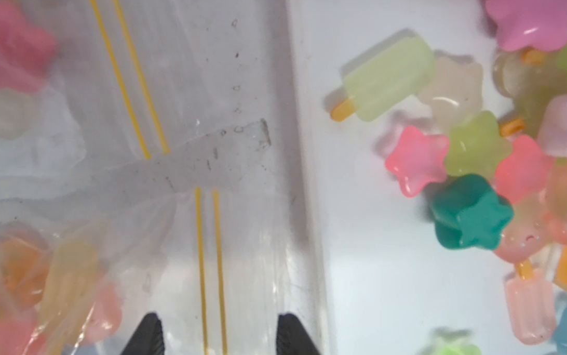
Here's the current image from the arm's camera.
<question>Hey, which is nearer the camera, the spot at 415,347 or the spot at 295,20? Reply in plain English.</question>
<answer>Between the spot at 295,20 and the spot at 415,347, the nearer to the camera turns out to be the spot at 295,20.</answer>
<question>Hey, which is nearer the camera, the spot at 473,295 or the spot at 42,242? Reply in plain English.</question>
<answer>Between the spot at 42,242 and the spot at 473,295, the nearer to the camera turns out to be the spot at 42,242.</answer>
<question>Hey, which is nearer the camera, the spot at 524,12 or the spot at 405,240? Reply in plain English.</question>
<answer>Between the spot at 405,240 and the spot at 524,12, the nearer to the camera turns out to be the spot at 524,12.</answer>
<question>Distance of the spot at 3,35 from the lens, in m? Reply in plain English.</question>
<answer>The camera sees the spot at 3,35 at a depth of 0.078 metres.</answer>
